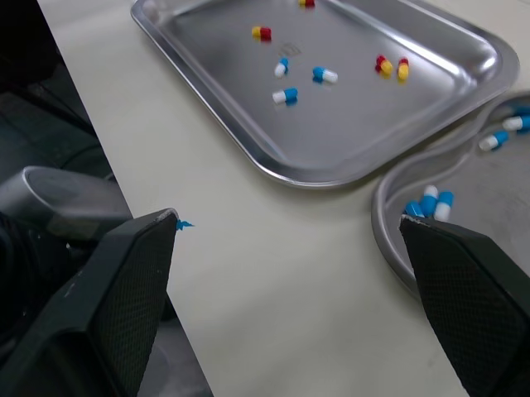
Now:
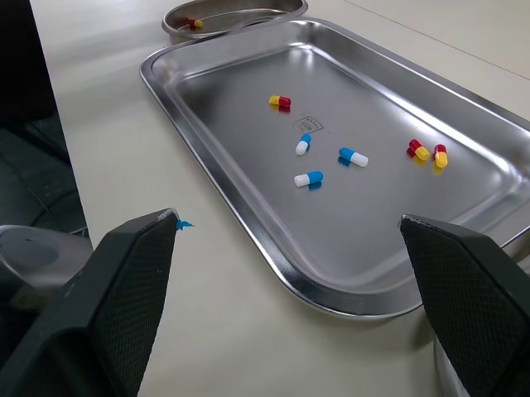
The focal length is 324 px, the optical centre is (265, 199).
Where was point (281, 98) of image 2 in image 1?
[262, 29]
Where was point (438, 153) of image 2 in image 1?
[401, 66]
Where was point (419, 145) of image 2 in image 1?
[383, 59]
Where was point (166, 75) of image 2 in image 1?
[156, 15]
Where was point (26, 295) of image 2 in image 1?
[58, 223]
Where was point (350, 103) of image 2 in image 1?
[326, 28]
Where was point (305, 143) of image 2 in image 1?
[283, 66]
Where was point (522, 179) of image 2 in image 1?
[471, 81]
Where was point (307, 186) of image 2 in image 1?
[285, 102]
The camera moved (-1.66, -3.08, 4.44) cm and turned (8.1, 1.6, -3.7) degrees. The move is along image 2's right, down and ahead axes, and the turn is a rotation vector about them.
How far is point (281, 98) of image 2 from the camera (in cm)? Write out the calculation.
Match in image 1: (262, 29)
Lens distortion: small
Corrected for the turn = (262, 29) rotated by (-8.1, -1.6, 3.7) degrees = (262, 84)
Shift in x = 262 - 281 = -19 px
Pixels from centre = 262 - 265 = -3 px
Depth = (focal length × move right - pixels from centre × move ahead) / shift = (324 × (-1.66) - (-3) × 4.44) / (-19) = (-537.84 - (-13.32)) / (-19) = -524.52 / (-19) = 27.6 cm
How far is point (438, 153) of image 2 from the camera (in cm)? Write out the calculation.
Match in image 1: (401, 66)
Lens distortion: small
Corrected for the turn = (401, 66) rotated by (-8.1, -1.6, 3.7) degrees = (391, 126)
Shift in x = 391 - 438 = -47 px
Pixels from centre = 391 - 265 = 126 px
Depth = (focal length × move right - pixels from centre × move ahead) / shift = (324 × (-1.66) - 126 × 4.44) / (-47) = (-537.84 - 559.44) / (-47) = -1097.28 / (-47) = 23.3 cm
